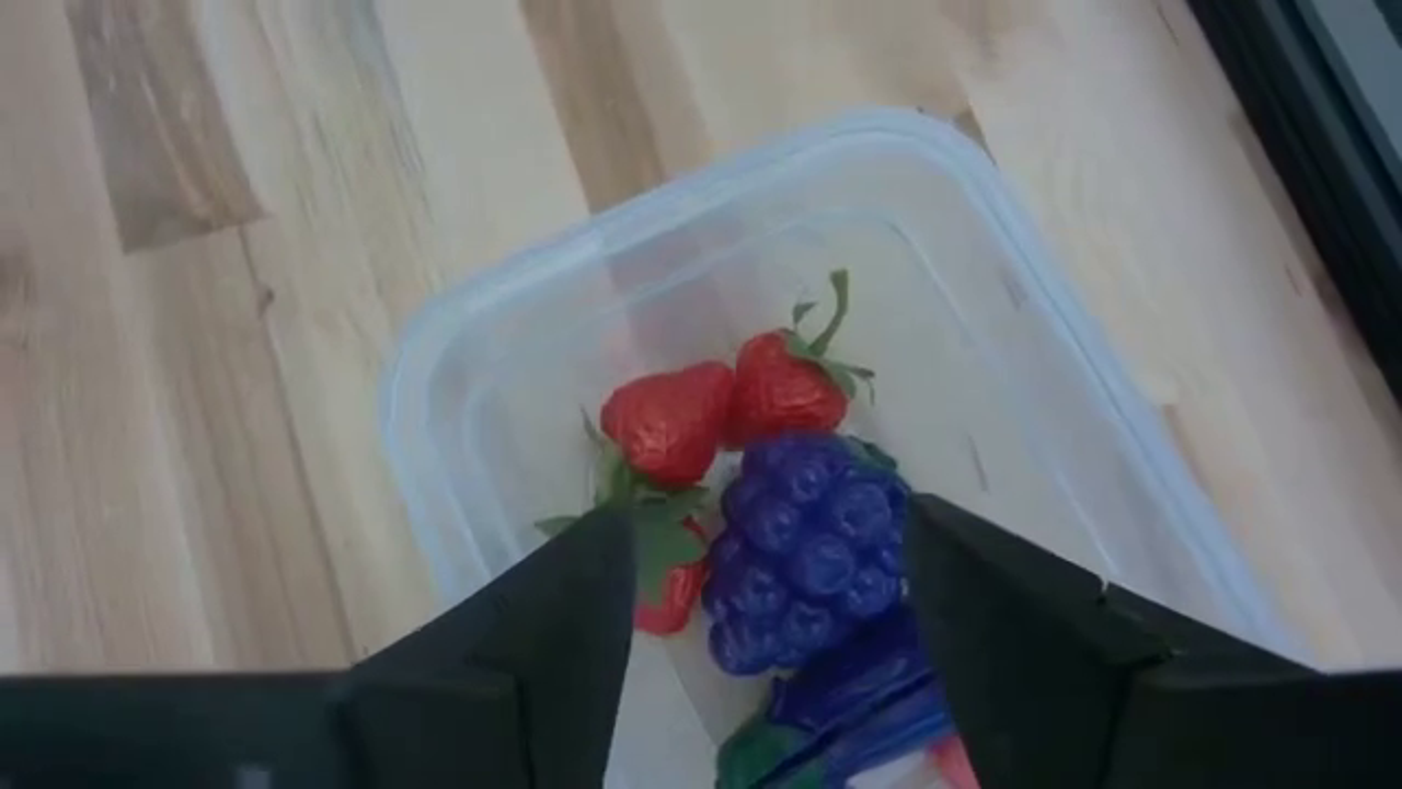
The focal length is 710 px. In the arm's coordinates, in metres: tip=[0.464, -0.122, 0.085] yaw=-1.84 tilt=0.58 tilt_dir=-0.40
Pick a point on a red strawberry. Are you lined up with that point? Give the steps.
Red strawberry: pixel (664, 413)
Going straight down, the gripper lands at: (730, 530)
Gap right in the picture ~ -0.016 m
Gap up in the picture ~ 0.027 m
Picture right, in the arm's axes = (cos(yaw), sin(yaw)) = (cos(-1.84), sin(-1.84)) = (-0.266, -0.964)
Picture up, in the arm's axes = (-sin(yaw), cos(yaw)) = (0.964, -0.266)
Move = gap right * picture right + gap up * picture up = -0.016 * (-0.266, -0.964) + 0.027 * (0.964, -0.266) = (0.030, 0.008) m
Goal = tip + move = (0.464, -0.122) + (0.030, 0.008) = (0.494, -0.114) m
Length of the move = sqrt(0.030**2 + 0.008**2) = 0.031 m
Lined up (within 0.02 m)? 0.031 >= 0.02, so no
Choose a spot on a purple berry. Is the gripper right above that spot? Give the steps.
Purple berry: pixel (824, 562)
Going straight down, the gripper lands at: (730, 530)
Gap right in the picture ~ 0.019 m
Gap up in the picture ~ -0.007 m
Picture right, in the arm's axes = (cos(yaw), sin(yaw)) = (cos(-1.84), sin(-1.84)) = (-0.266, -0.964)
Picture up, in the arm's axes = (-sin(yaw), cos(yaw)) = (0.964, -0.266)
Move = gap right * picture right + gap up * picture up = 0.019 * (-0.266, -0.964) + (-0.007) * (0.964, -0.266) = (-0.012, -0.016) m
Goal = tip + move = (0.464, -0.122) + (-0.012, -0.016) = (0.452, -0.138) m
Length of the move = sqrt((-0.012)**2 + (-0.016)**2) = 0.02000 m
Lined up (within 0.02 m)? 0.02000 >= 0.02, so no
